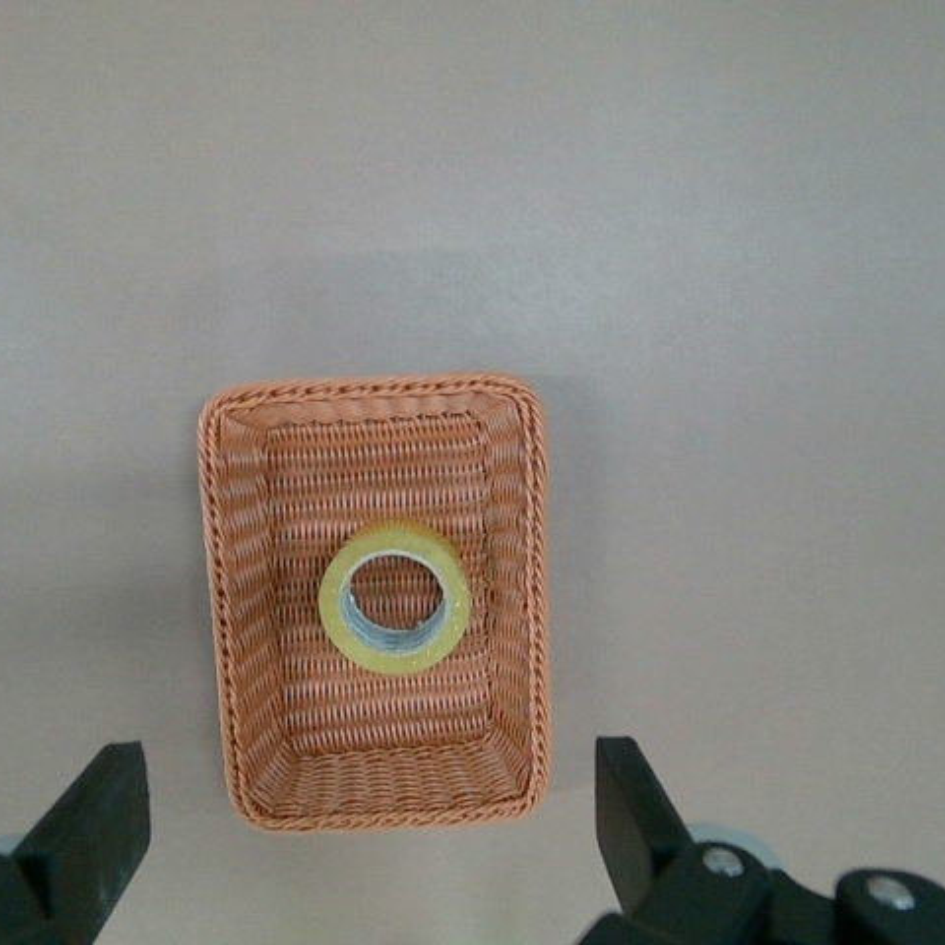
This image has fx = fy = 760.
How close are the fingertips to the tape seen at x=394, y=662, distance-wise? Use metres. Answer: Around 0.413 m
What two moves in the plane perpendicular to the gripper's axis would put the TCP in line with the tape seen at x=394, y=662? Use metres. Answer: 0.006 m left, 0.126 m down
